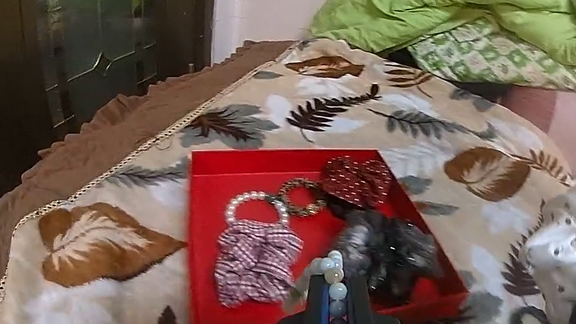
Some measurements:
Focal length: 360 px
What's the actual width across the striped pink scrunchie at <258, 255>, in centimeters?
6.1 centimeters.
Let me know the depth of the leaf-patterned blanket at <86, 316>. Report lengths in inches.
8.9 inches.
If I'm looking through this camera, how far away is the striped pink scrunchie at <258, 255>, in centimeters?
29.8 centimeters.
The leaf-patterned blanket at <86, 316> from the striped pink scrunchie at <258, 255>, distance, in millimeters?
161 millimeters.
